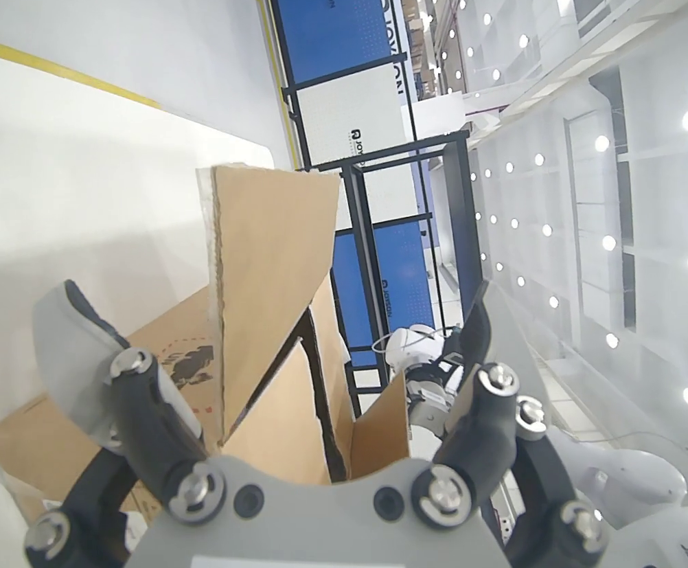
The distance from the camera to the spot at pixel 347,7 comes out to 8.5 ft.
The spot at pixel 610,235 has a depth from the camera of 15.8 ft.
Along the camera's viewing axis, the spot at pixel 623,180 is 14.9 ft out.
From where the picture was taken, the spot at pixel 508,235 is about 20.6 ft away.
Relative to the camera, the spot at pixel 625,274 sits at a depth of 15.8 ft.
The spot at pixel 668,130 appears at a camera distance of 12.4 ft.
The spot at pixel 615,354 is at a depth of 16.3 ft.
